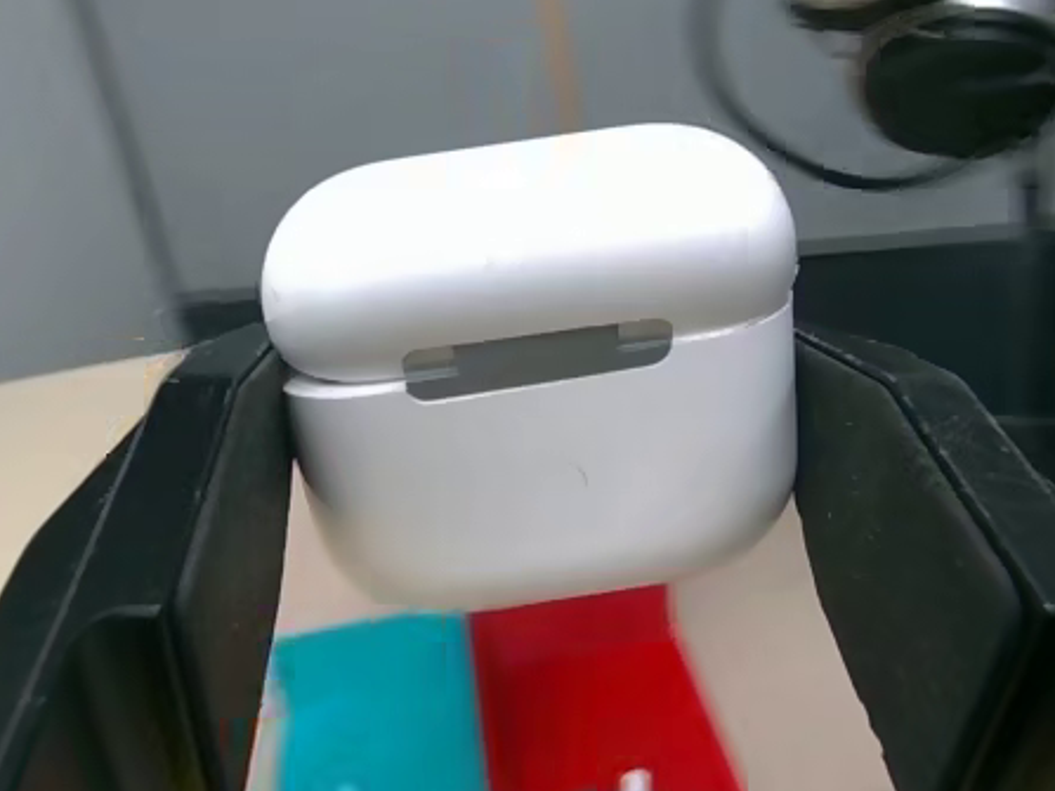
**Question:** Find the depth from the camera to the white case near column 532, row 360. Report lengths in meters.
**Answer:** 0.084

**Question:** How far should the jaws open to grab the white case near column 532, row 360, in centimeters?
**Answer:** 4.7

